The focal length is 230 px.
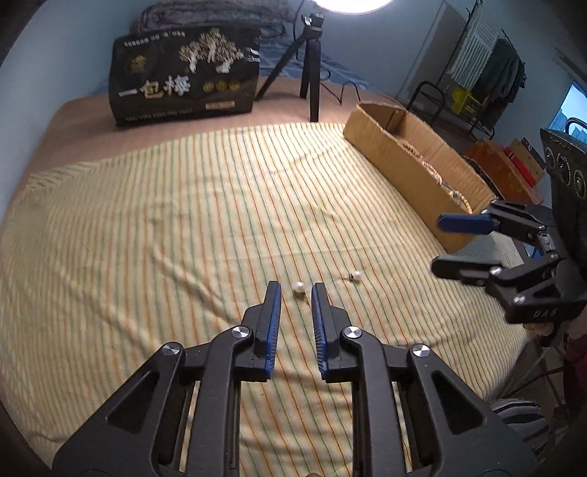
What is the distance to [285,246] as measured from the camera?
0.204 m

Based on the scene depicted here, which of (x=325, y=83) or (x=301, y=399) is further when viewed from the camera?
(x=325, y=83)

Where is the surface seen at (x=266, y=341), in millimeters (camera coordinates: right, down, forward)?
(-10, 39, 73)

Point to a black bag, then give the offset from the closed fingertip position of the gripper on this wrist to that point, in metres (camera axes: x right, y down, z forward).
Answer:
(183, 77), offset (-0.160, -0.260, 0.112)

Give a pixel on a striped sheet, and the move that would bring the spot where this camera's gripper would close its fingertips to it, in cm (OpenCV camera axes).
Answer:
[128, 293], offset (-13.2, 1.5, 1.0)

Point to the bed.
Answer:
(165,238)

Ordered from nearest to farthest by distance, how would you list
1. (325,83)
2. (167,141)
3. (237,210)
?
1. (237,210)
2. (167,141)
3. (325,83)

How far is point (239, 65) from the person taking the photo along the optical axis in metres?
0.269

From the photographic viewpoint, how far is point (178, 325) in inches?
5.59

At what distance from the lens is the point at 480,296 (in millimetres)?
227

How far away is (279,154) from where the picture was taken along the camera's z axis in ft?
0.906

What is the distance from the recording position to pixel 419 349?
0.064 m

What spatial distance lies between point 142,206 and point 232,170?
0.353ft

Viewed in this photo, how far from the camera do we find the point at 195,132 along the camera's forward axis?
10.87 inches

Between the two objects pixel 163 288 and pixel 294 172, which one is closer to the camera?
pixel 163 288

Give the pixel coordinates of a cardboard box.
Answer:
(407, 161)

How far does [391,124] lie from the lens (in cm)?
38.7

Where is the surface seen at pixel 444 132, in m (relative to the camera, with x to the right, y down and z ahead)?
(1.476, -0.975, 1.700)

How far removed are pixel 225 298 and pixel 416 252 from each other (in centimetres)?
21.2

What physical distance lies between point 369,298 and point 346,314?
112 millimetres

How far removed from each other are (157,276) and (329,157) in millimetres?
256
